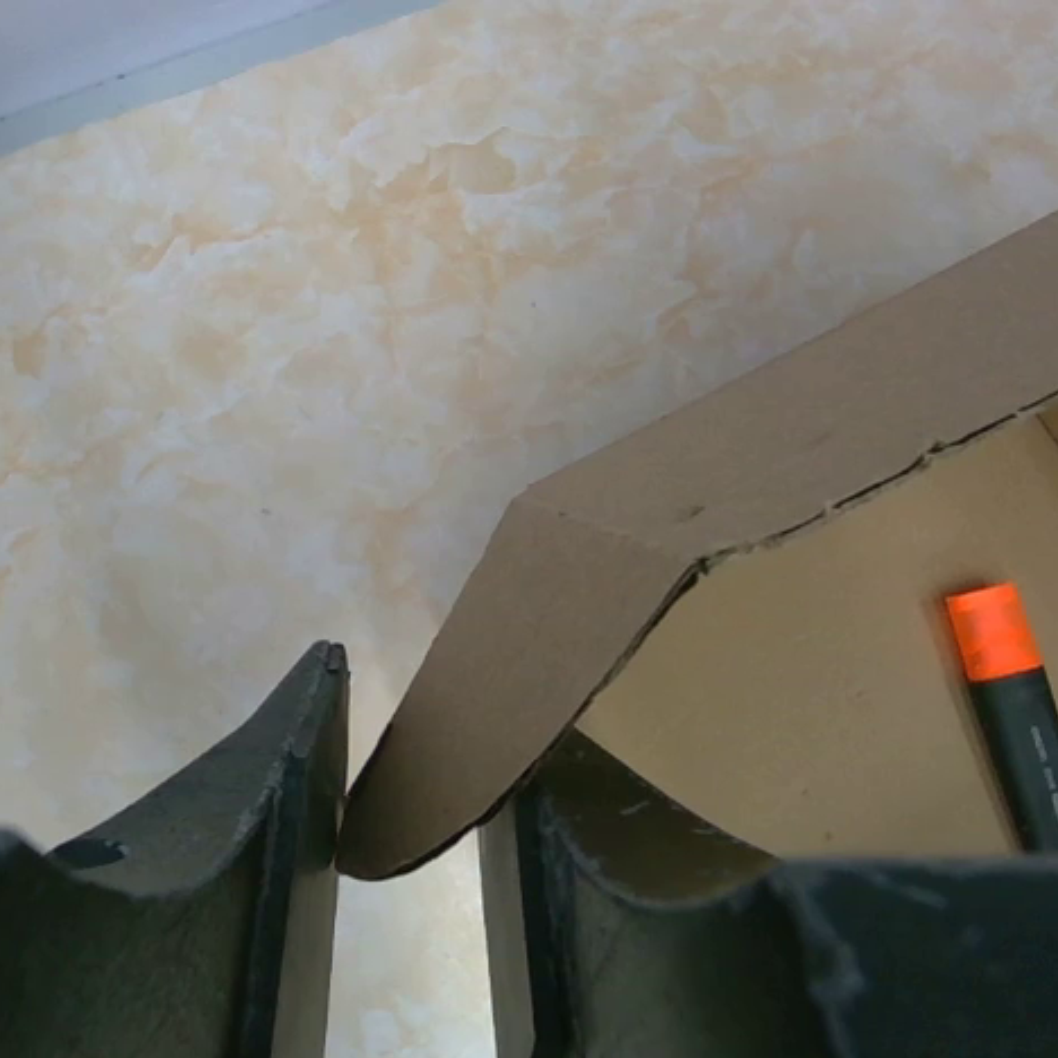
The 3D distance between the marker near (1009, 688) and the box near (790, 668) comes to 7.6 cm.
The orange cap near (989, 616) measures 2.5 cm across.
